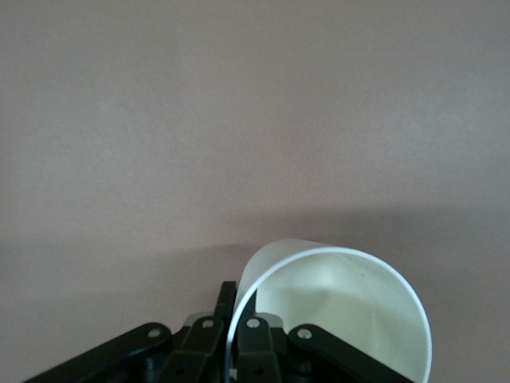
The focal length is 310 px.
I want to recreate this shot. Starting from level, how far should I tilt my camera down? 88°
